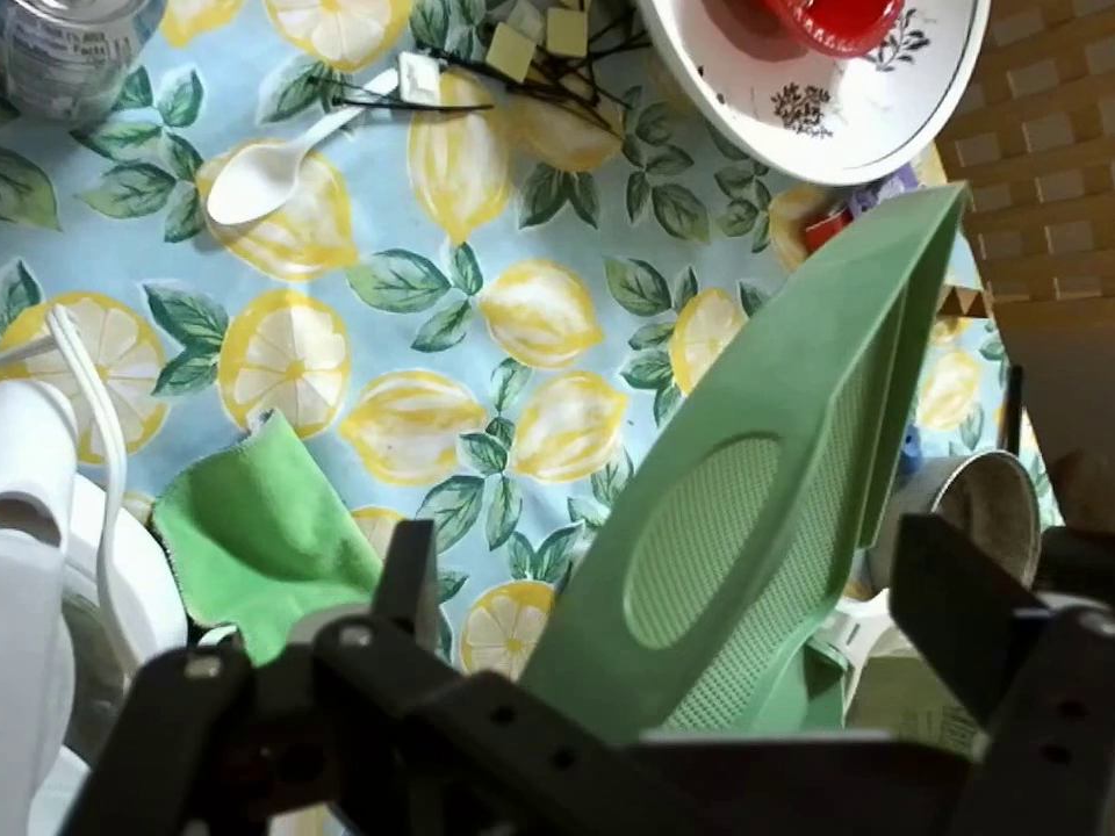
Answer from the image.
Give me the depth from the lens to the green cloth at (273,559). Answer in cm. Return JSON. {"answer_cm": 42.9}
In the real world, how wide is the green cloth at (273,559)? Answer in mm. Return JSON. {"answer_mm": 89}
